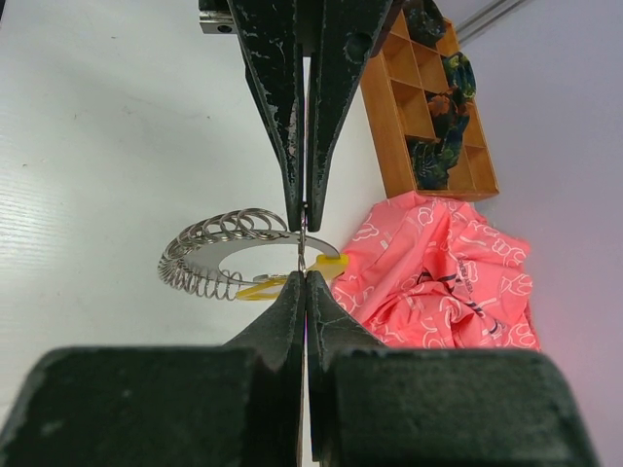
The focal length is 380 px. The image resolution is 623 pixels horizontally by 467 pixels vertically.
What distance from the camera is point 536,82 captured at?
66.6cm

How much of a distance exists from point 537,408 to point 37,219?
337 millimetres

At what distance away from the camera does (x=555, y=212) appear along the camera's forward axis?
61.6 cm

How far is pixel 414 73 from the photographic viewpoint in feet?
1.945

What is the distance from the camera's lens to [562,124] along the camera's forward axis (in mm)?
625

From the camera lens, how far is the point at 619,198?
21.64 inches

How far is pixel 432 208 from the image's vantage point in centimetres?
48.9

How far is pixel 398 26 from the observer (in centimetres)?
59.3

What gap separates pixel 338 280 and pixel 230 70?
0.870 feet

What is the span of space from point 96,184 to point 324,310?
11.22 inches

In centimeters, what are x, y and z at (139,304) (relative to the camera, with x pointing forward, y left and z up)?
(31.2, 14.1, -5.7)

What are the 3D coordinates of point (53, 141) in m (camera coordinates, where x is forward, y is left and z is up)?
(0.299, 0.206, 0.074)

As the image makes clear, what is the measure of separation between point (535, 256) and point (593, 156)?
0.579 ft

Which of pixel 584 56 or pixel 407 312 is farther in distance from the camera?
pixel 584 56

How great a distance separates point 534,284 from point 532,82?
1.179 ft

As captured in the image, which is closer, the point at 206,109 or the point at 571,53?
the point at 206,109

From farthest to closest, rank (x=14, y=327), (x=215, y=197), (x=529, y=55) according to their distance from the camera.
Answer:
(x=529, y=55), (x=215, y=197), (x=14, y=327)

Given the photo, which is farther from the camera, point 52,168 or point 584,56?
point 584,56

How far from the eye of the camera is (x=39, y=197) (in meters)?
0.285

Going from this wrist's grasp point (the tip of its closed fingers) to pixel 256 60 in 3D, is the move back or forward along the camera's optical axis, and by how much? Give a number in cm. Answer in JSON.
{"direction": "back", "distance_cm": 3.4}

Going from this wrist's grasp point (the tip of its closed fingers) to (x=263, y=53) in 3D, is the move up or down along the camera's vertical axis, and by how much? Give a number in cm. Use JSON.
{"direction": "up", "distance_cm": 7.1}

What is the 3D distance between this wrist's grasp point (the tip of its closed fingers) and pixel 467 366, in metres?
0.118

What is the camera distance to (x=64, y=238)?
289 millimetres

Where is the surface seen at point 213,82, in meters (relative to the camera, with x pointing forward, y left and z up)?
(0.407, 0.105, 0.164)

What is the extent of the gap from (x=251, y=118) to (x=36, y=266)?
10.01 inches

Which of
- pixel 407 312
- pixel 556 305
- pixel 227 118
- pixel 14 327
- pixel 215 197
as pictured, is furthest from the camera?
pixel 556 305

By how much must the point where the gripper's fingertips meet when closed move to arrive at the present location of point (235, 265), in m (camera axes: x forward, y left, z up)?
(0.225, 0.073, -0.013)
